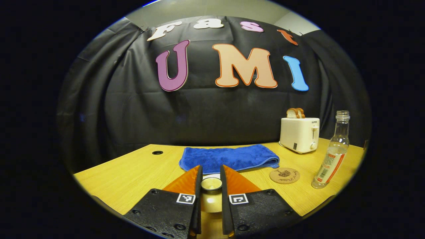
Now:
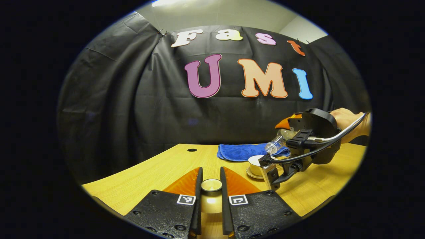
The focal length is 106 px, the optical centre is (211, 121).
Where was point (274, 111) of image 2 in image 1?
[259, 105]
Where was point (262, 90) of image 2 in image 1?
[243, 78]
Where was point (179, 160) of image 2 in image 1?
[134, 165]
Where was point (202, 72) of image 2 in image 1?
[171, 62]
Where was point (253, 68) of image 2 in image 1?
[231, 53]
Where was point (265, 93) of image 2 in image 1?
[247, 82]
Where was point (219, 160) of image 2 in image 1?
[177, 168]
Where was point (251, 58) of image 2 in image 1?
[231, 43]
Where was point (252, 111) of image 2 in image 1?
[230, 104]
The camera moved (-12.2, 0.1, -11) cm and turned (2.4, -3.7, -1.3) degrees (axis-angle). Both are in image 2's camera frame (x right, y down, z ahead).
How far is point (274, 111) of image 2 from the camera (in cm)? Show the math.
Match in image 1: (259, 105)
Lens distortion: too large to triangulate
Depth by eye ≈ 59.7 cm
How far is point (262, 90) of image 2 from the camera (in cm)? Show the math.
Match in image 1: (243, 78)
Lens distortion: too large to triangulate
Depth by eye ≈ 59.1 cm
